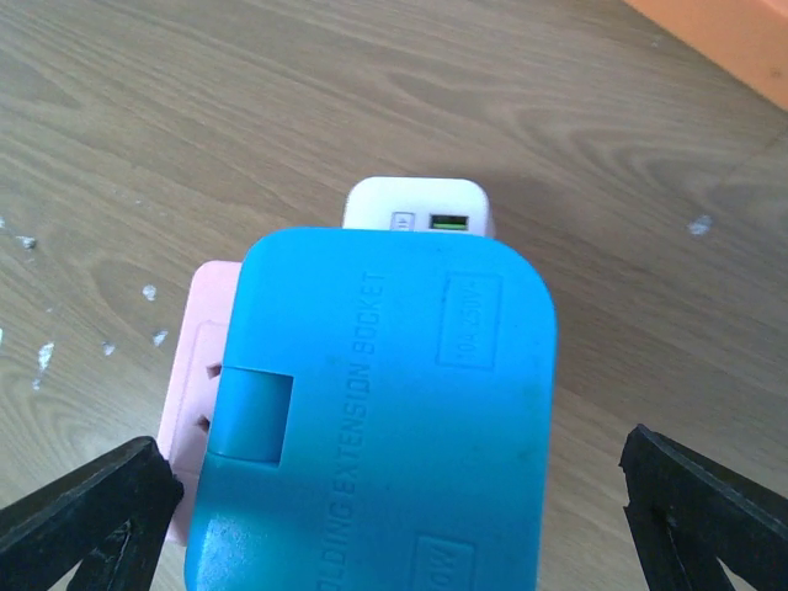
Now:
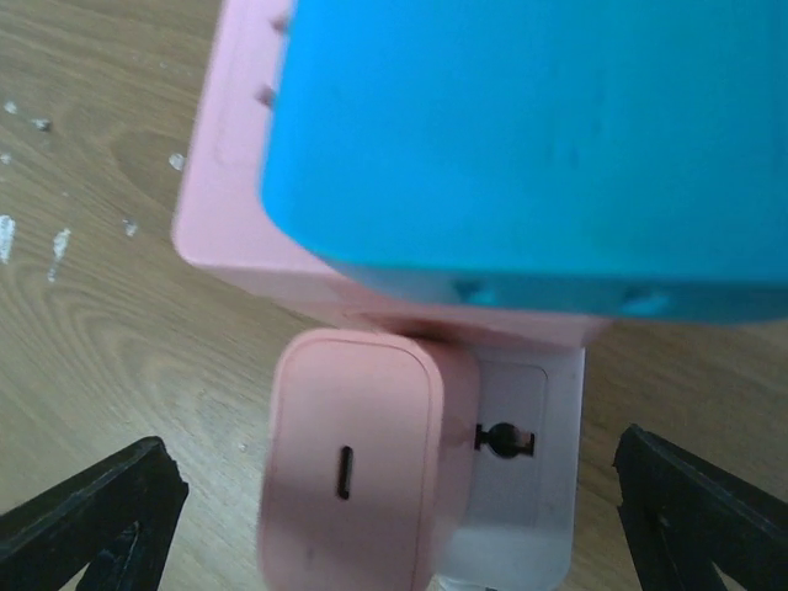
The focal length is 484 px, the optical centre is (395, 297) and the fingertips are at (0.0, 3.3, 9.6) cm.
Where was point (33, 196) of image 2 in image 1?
[20, 309]
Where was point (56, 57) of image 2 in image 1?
[42, 180]
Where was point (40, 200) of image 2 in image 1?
[26, 313]
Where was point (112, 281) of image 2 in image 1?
[92, 395]
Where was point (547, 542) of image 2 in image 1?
out of view
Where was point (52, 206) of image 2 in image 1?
[37, 320]
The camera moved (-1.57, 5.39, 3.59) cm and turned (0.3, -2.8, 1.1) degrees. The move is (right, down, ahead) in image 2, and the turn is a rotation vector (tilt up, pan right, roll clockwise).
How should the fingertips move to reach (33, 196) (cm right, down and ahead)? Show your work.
Same point in image 1: (20, 309)
Lens distortion: small
With the camera's turn undone = (20, 309) rotated by (-0.3, 2.8, -1.1) degrees = (57, 318)
Disparity in y = 318 − 196 = 122 px
Pixels from centre = 318 − 297 = 21 px
Depth = (focal length × move down − pixels from centre × move ahead) / disparity = (484 × 5.39 − 21 × 3.59) / 122 = (2608.76 − 75.39) / 122 = 2533.37 / 122 = 20.8 cm
Right of the camera ≈ -15.8 cm
Down from the camera ≈ -4.4 cm
Offset = (right, down, depth) − fingertips = (-15.8, -4.4, 20.8) − (0.0, 3.3, 9.6) = (-15.8, -7.7, 11.2) cm
Between the fingers? no
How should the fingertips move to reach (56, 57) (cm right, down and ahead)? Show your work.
Same point in image 1: (42, 180)
Lens distortion: small
With the camera's turn undone = (42, 180) rotated by (-0.3, 2.8, -1.1) degrees = (75, 193)
Disparity in y = 193 − 57 = 136 px
Pixels from centre = 193 − 297 = -104 px
Depth = (focal length × move down − pixels from centre × move ahead) / disparity = (484 × 5.39 − (-104) × 3.59) / 136 = (2608.76 − (-373.36)) / 136 = 2982.12 / 136 = 21.9 cm
Right of the camera ≈ -15.6 cm
Down from the camera ≈ -11.0 cm
Offset = (right, down, depth) − fingertips = (-15.6, -11.0, 21.9) − (0.0, 3.3, 9.6) = (-15.6, -14.3, 12.3) cm
Between the fingers? no
